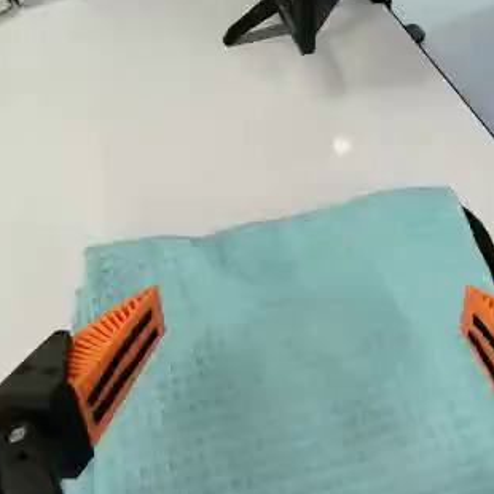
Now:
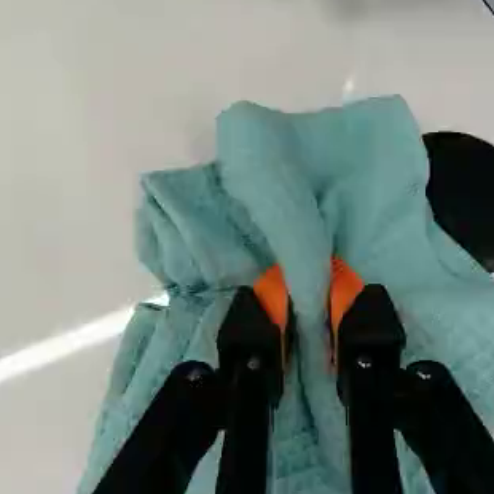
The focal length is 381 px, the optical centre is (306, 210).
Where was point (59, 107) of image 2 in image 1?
[78, 172]
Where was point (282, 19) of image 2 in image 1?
[277, 99]
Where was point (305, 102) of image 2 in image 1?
[295, 169]
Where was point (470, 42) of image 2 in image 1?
[438, 118]
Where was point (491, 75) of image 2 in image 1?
[457, 146]
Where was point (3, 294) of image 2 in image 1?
[15, 341]
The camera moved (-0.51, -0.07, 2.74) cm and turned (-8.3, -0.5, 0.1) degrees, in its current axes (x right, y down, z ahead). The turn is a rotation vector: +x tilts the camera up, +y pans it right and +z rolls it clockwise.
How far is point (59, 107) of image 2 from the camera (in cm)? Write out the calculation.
Same point in image 1: (78, 172)
Lens distortion: small
With the camera's turn undone = (78, 172) rotated by (8.3, 0.5, -0.1) degrees = (77, 116)
Parallax in x = 77 − 59 = 18 px
Pixels from centre = 77 − 306 = -229 px
Depth = (focal length × move right − pixels from centre × move ahead) ÷ parallax = (381 × (-0.51) − (-229) × 2.74) ÷ 18 = (-194.31 − (-627.46)) ÷ 18 = 433.15 ÷ 18 = 24.1 cm
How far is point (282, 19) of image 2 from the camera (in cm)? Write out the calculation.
Same point in image 1: (277, 99)
Lens distortion: small
With the camera's turn undone = (277, 99) rotated by (8.3, 0.5, -0.1) degrees = (279, 36)
Parallax in y = 36 − 19 = 17 px
Pixels from centre = 36 − 210 = -174 px
Depth = (focal length × move down − pixels from centre × move ahead) ÷ parallax = (381 × (-0.07) − (-174) × 2.74) ÷ 17 = (-26.67 − (-476.76)) ÷ 17 = 450.09 ÷ 17 = 26.5 cm
